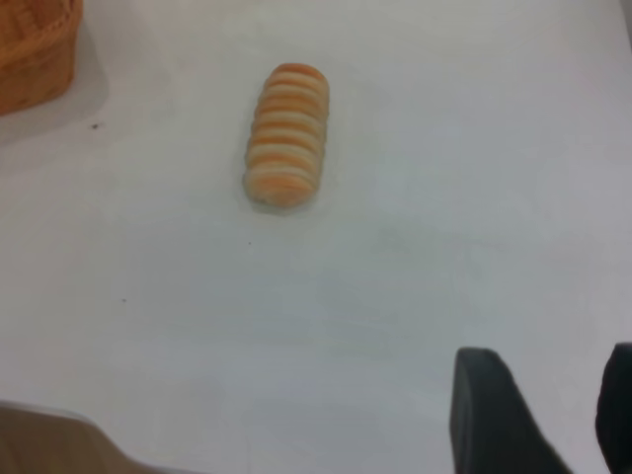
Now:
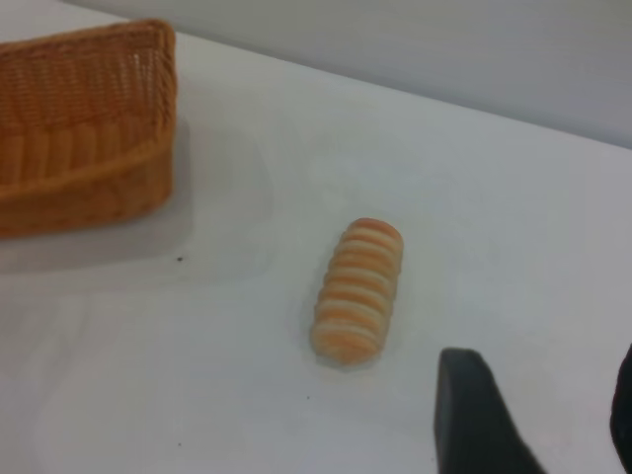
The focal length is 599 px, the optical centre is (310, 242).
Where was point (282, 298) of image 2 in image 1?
[211, 154]
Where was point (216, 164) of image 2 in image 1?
[120, 26]
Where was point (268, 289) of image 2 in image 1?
[195, 147]
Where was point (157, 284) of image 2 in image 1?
[75, 155]
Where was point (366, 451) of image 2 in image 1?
[314, 284]
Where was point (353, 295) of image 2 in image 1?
[282, 138]
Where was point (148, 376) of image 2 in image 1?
[81, 244]
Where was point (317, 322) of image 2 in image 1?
[249, 169]
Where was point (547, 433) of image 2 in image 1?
[483, 245]
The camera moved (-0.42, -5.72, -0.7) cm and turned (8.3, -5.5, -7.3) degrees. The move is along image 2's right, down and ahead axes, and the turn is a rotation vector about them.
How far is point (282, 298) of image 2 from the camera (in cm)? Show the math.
Match in image 1: (211, 154)
Lens distortion: small
Corrected for the turn = (211, 154) rotated by (-8.3, 5.5, 7.3) degrees = (276, 234)
Disparity in y = 234 − 298 = -64 px
Pixels from centre = 234 − 242 = -8 px
Depth = (focal length × move down − pixels from centre × move ahead) / disparity = (599 × (-5.72) − (-8) × (-0.7)) / (-64) = (-3426.28 − 5.6) / (-64) = -3431.88 / (-64) = 53.6 cm
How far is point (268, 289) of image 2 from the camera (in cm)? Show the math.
Match in image 1: (195, 147)
Lens distortion: small
Corrected for the turn = (195, 147) rotated by (-8.3, 5.5, 7.3) degrees = (262, 225)
Disparity in y = 225 − 289 = -64 px
Pixels from centre = 225 − 242 = -17 px
Depth = (focal length × move down − pixels from centre × move ahead) / disparity = (599 × (-5.72) − (-17) × (-0.7)) / (-64) = (-3426.28 − 11.9) / (-64) = -3438.18 / (-64) = 53.7 cm
